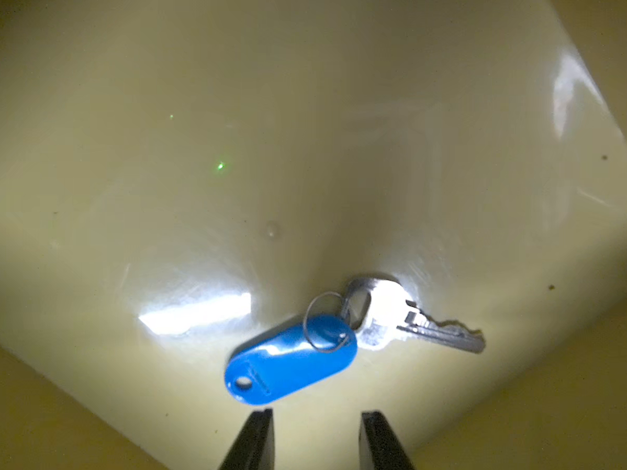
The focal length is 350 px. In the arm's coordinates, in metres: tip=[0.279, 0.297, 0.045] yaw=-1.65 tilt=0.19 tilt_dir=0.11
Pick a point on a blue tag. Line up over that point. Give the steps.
Blue tag: at (276, 367)
Where the gripper would land: (330, 366)
Error right in the picture ≈ -0.019 m
Error up in the picture ≈ -0.001 m
Picture right, in the arm's axes = (cos(yaw), sin(yaw)) = (cos(-1.65), sin(-1.65)) = (-0.079, -0.997)
Picture up, in the arm's axes = (-sin(yaw), cos(yaw)) = (0.997, -0.079)
Move = error right * picture right + error up * picture up = -0.019 * (-0.079, -0.997) + (-0.001) * (0.997, -0.079) = (0.001, 0.019) m
Target = tip + move = (0.279, 0.297) + (0.001, 0.019) = (0.280, 0.316) m
Length of the move = sqrt(0.001^2 + 0.019^2) = 0.019 m
Lined up already (within 0.02 m)? 0.019 < 0.02, so yes
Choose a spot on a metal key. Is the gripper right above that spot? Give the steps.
Metal key: at (395, 319)
Where the gripper would land: (330, 366)
Error right in the picture ≈ 0.021 m
Error up in the picture ≈ 0.015 m
Picture right, in the arm's axes = (cos(yaw), sin(yaw)) = (cos(-1.65), sin(-1.65)) = (-0.079, -0.997)
Picture up, in the arm's axes = (-sin(yaw), cos(yaw)) = (0.997, -0.079)
Move = error right * picture right + error up * picture up = 0.021 * (-0.079, -0.997) + 0.015 * (0.997, -0.079) = (0.013, -0.022) m
Target = tip + move = (0.279, 0.297) + (0.013, -0.022) = (0.292, 0.275) m
Length of the move = sqrt(0.013^2 + (-0.022)^2) = 0.026 m
Lined up (within 0.02 m)? 0.026 >= 0.02, so no
